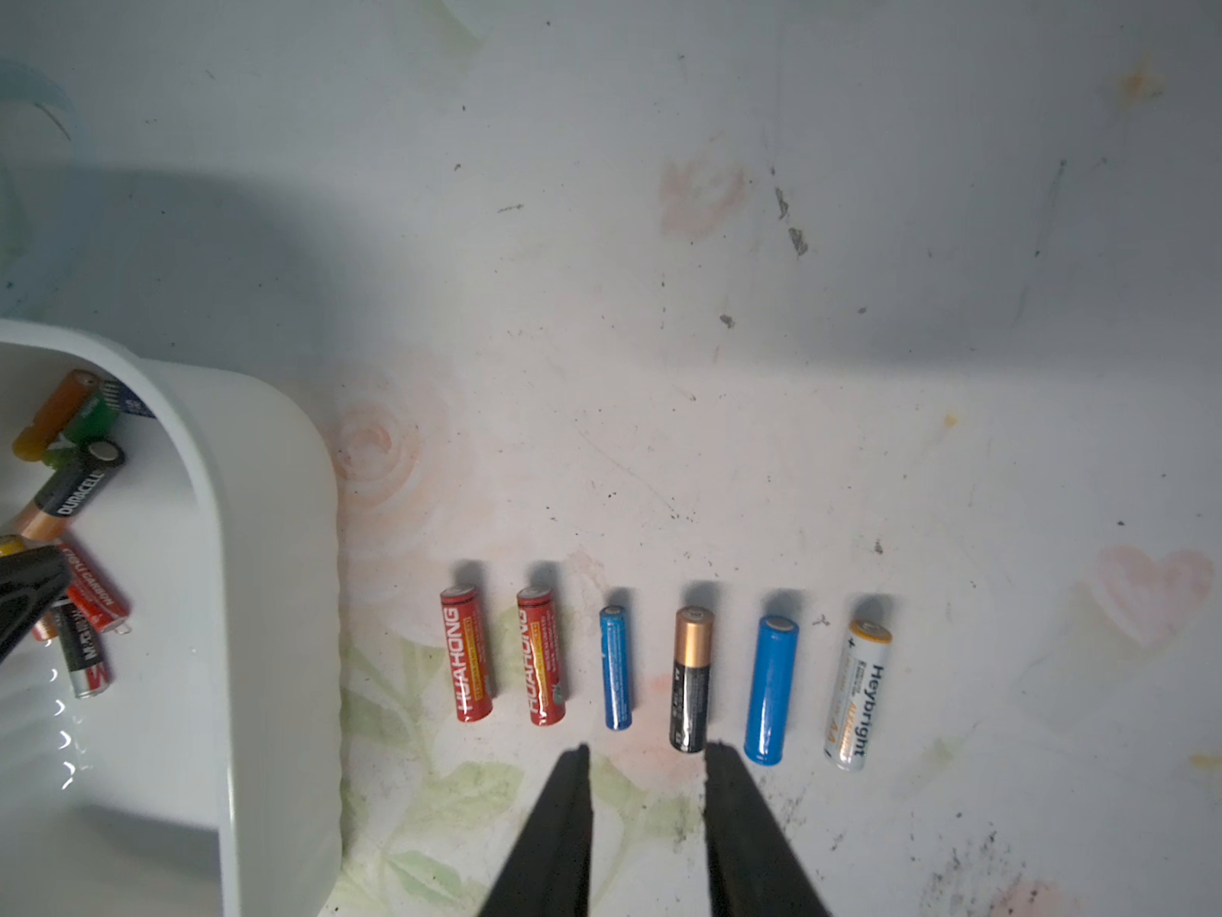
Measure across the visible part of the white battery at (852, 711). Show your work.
True span: about 5.0 cm
Edges: (841, 768), (871, 623)
Span in pixels = sqrt((871 - 841)^2 + (768 - 623)^2) = 148 px
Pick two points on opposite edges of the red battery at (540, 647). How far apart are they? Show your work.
True span: about 5.0 cm
Edges: (534, 586), (548, 724)
Span in pixels = sqrt((548 - 534)^2 + (724 - 586)^2) = 139 px
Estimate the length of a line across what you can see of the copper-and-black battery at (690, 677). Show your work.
True span: about 5.0 cm
Edges: (686, 752), (695, 607)
Span in pixels = sqrt((695 - 686)^2 + (752 - 607)^2) = 145 px
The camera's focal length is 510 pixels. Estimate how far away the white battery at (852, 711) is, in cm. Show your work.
Distance = focal length * true span / span in pixels = 510 * 5.0 / 148 = 17.2 cm
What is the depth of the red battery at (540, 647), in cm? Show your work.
Distance = focal length * true span / span in pixels = 510 * 5.0 / 139 = 18.3 cm
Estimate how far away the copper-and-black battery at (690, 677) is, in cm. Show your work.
Distance = focal length * true span / span in pixels = 510 * 5.0 / 145 = 17.6 cm
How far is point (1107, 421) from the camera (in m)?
0.168
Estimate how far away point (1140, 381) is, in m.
0.165
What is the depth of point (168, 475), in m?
0.211
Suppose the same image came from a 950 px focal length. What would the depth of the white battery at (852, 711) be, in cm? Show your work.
Distance = focal length * true span / span in pixels = 950 * 5.0 / 148 = 32.1 cm
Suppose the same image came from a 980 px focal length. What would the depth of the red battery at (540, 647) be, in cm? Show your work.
Distance = focal length * true span / span in pixels = 980 * 5.0 / 139 = 35.3 cm
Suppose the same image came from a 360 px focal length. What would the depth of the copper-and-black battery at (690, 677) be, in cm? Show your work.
Distance = focal length * true span / span in pixels = 360 * 5.0 / 145 = 12.4 cm
